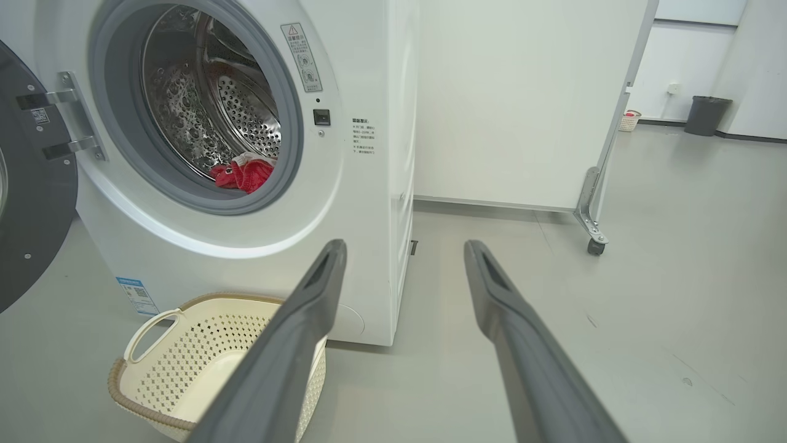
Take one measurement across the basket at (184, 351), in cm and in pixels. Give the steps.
True span ≈ 23.4 cm
Endpoints: (139, 416), (226, 293)
Span in pixels = √((226 - 139)² + (416 - 293)²) = 151 px
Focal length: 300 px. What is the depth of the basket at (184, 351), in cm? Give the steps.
Distance from the camera = focal length × true span / span in pixels = 300 × 23.4 / 151 = 46.5 cm
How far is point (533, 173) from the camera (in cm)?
99.0
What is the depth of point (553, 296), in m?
0.771
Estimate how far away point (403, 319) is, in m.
0.713
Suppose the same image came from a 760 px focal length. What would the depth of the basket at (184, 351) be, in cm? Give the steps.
Distance from the camera = focal length × true span / span in pixels = 760 × 23.4 / 151 = 117.8 cm
